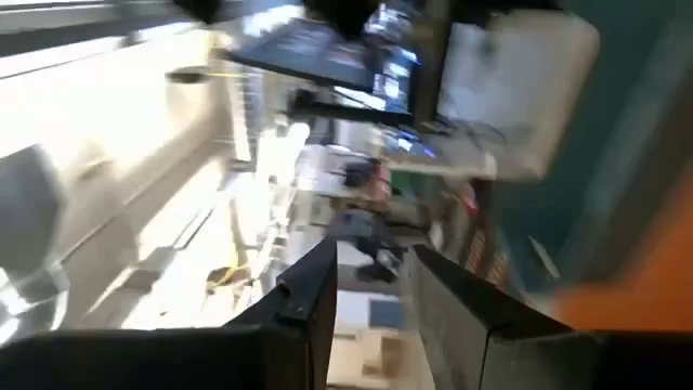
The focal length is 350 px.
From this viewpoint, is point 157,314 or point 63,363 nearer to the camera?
point 63,363

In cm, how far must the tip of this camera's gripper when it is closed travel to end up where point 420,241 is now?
396.1

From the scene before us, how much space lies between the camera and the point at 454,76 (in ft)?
2.982

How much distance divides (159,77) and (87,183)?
1.157 metres

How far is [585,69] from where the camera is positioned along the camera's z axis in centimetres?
34.9

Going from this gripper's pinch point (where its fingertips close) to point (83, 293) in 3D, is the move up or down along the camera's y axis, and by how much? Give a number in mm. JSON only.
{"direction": "down", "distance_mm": 669}

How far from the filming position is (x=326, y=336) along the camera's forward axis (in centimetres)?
8.0

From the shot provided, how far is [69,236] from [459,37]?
8.916 ft

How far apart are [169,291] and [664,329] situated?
135.79 inches

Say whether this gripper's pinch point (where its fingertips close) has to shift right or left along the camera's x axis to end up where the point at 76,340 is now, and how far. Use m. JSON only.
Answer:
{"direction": "left", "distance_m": 0.037}

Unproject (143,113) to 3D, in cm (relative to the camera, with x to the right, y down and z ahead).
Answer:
(-173.3, -71.5, 292.8)

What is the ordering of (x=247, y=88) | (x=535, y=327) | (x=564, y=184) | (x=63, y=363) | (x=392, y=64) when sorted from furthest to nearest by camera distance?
(x=247, y=88)
(x=392, y=64)
(x=564, y=184)
(x=535, y=327)
(x=63, y=363)

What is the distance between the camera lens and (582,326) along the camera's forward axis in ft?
0.918

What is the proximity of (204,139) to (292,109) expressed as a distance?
10.677 ft

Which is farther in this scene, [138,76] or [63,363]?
[138,76]

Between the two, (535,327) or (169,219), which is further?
(169,219)

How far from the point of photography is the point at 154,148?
3113 millimetres

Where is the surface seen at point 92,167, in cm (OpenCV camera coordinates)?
(-182.4, -21.9, 246.6)

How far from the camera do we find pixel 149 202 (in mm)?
3147

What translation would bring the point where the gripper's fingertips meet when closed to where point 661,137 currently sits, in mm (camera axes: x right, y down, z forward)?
(177, -56, 99)

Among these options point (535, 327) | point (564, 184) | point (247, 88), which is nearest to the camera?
point (535, 327)

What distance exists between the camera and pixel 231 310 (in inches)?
166.01

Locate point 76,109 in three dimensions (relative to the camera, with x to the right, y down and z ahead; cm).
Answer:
(-179.6, -58.0, 228.0)

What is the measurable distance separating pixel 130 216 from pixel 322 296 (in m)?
3.384

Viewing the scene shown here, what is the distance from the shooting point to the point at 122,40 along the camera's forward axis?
1766 millimetres

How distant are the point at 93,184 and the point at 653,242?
3.056 m

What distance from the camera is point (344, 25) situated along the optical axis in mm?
223
